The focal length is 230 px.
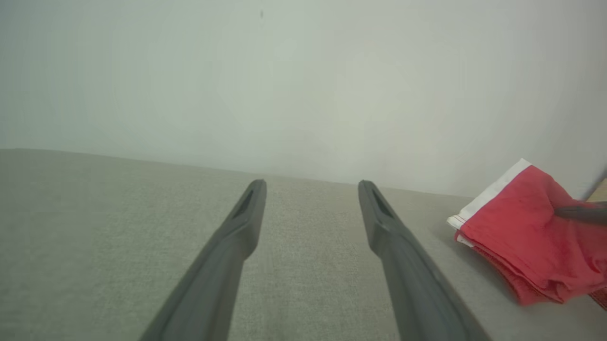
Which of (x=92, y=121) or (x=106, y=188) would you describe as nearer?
(x=106, y=188)

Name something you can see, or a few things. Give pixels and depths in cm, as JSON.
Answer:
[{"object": "garment", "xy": [526, 232], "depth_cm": 30.0}, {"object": "pale wall", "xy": [304, 85], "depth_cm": 50.5}]

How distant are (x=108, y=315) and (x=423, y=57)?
0.681 metres

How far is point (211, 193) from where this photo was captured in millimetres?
290

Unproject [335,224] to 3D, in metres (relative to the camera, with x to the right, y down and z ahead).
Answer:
(0.037, 0.056, 0.291)

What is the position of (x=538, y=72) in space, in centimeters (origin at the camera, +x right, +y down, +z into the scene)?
(66.1, -30.9, 61.5)

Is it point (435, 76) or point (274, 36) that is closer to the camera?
point (274, 36)

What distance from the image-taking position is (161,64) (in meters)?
0.428

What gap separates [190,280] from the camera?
6.0 cm

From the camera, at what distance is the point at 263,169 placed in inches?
22.58

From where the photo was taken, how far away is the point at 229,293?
0.067 meters

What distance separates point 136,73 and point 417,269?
1.826ft

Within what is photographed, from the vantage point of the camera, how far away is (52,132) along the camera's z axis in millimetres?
434

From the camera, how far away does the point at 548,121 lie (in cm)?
71.4

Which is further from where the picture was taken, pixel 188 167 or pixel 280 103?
pixel 280 103

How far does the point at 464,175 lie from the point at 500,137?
15.7 cm

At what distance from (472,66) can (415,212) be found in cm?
46.1

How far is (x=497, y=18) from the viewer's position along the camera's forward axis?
521 millimetres
